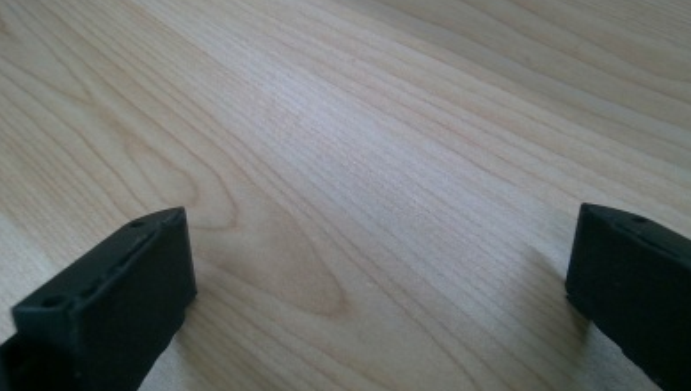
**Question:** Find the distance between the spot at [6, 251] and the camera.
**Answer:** Around 100 mm

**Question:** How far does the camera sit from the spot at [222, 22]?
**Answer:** Around 137 mm

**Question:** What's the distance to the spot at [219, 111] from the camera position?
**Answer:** Around 120 mm

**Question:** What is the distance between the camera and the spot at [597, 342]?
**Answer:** Around 91 mm

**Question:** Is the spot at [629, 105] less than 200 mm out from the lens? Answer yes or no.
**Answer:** Yes

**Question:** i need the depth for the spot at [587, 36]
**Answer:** Around 135 mm

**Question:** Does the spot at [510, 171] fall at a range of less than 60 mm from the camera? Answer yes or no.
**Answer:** No

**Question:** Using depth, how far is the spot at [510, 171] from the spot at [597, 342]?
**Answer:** Around 48 mm

